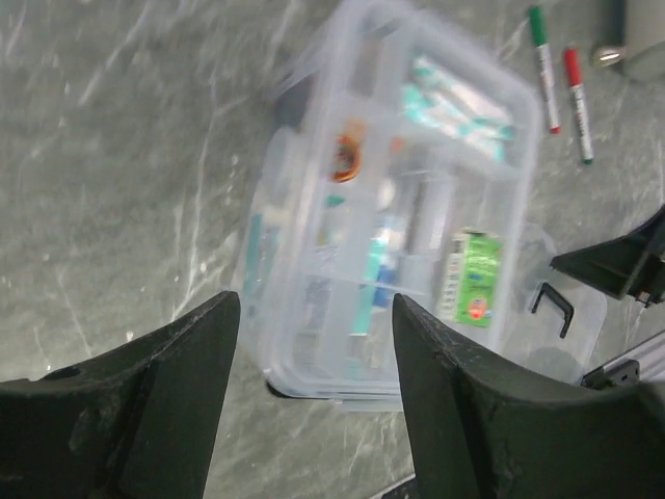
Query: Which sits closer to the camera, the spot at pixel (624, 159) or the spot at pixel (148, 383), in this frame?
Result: the spot at pixel (148, 383)
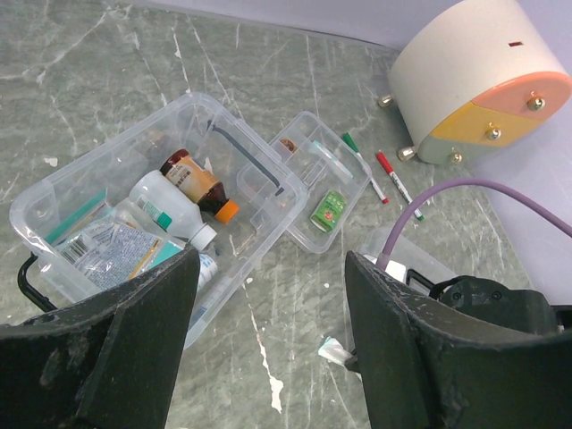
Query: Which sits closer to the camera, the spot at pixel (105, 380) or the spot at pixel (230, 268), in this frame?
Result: the spot at pixel (105, 380)
